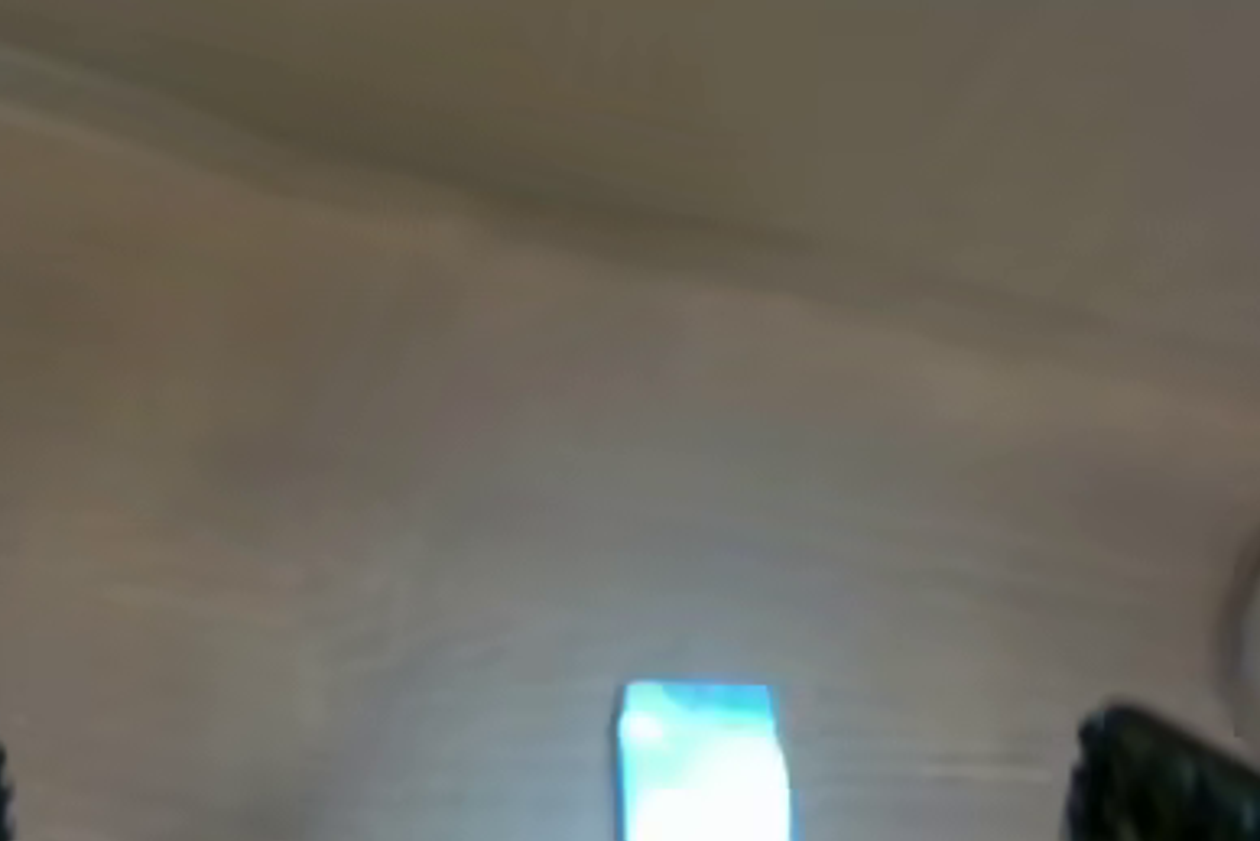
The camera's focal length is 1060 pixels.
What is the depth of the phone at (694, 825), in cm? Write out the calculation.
Physical size ~ 8.0 cm
Edges: (618, 828), (790, 822)
Size in the image = sqrt((790 - 618)**2 + (828 - 822)**2) = 172 px
Depth = focal length * physical size / size in the image = 1060 * 8.0 / 172 = 49.3 cm
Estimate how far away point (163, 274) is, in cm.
60.4
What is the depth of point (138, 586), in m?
0.510
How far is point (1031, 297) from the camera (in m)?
0.629
